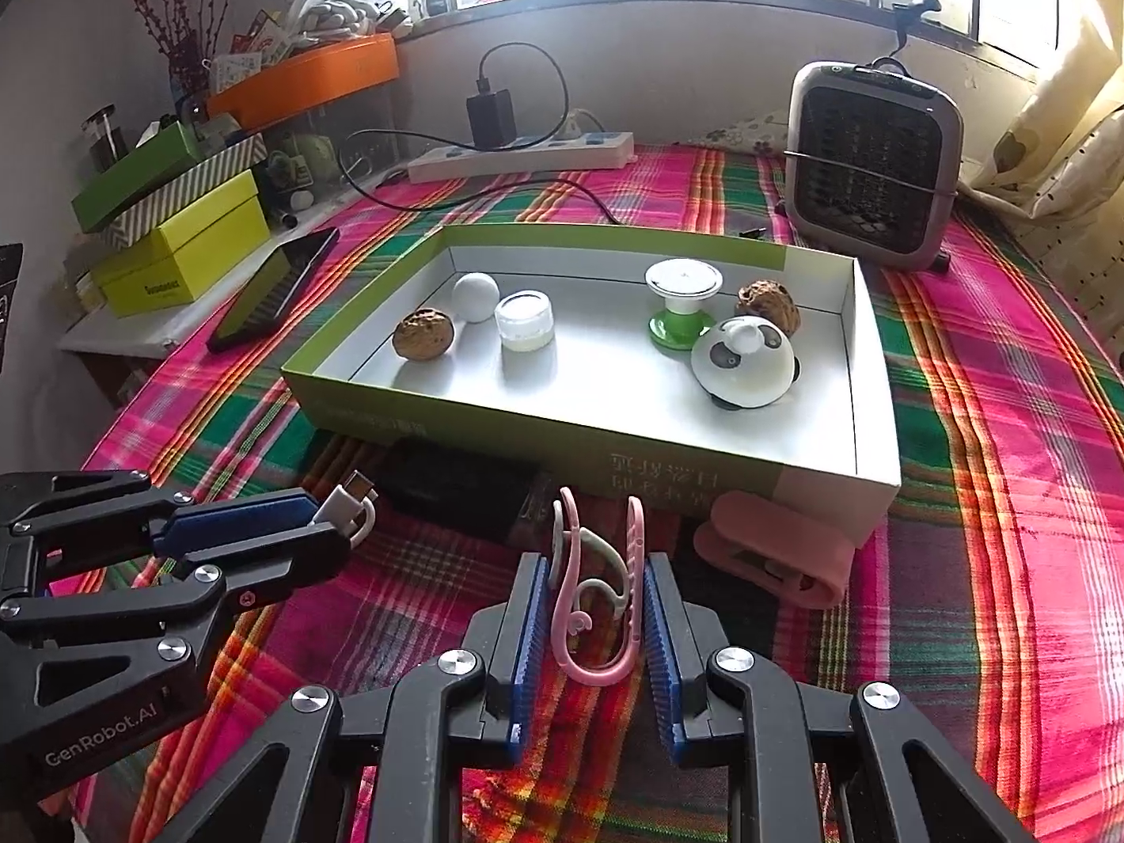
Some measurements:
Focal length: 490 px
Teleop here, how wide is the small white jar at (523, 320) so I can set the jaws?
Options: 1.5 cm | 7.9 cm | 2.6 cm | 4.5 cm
2.6 cm
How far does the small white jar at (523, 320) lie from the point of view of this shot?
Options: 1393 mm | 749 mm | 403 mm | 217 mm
217 mm
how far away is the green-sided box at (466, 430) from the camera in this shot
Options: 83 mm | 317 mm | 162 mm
162 mm
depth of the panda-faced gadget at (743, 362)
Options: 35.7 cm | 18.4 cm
18.4 cm
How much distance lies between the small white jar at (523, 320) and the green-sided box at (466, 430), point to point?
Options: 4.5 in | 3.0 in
3.0 in
